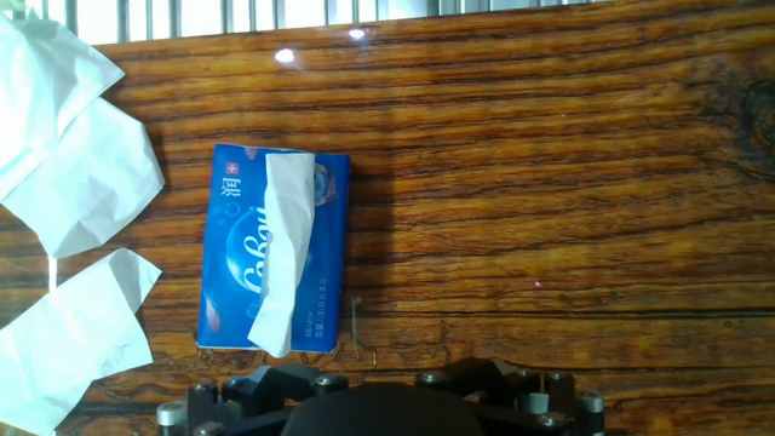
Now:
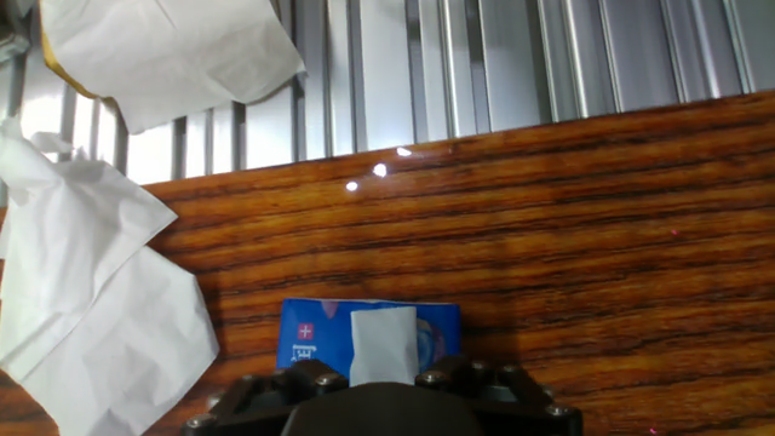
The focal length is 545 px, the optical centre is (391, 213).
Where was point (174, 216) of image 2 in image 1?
[122, 73]
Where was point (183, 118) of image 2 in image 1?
out of view
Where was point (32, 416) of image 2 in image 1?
[14, 227]
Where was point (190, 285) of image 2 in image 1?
[139, 131]
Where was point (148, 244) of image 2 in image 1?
[101, 95]
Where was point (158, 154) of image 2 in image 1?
[104, 18]
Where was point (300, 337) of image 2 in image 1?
[228, 172]
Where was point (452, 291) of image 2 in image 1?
[348, 147]
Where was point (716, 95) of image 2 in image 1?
[564, 2]
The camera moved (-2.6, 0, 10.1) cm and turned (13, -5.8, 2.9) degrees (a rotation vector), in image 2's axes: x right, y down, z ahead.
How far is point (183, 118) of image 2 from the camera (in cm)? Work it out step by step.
Match in image 1: out of view, so can't triangulate
Depth ≈ 36.5 cm
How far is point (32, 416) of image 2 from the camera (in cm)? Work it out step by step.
Match in image 1: (14, 227)
Lens distortion: small
Without the rotation = (14, 227) rotated by (-13, 5.8, -2.9) degrees = (83, 366)
Parallax in x = 83 − 32 = 51 px
Pixels from centre = 83 − 391 = -308 px
Depth = (focal length × move right − pixels from centre × move ahead) / parallax = (545 × (-2.6) − (-308) × 10.1) / 51 = (-1417 − (-3110.8)) / 51 = 1693.8 / 51 = 33.2 cm
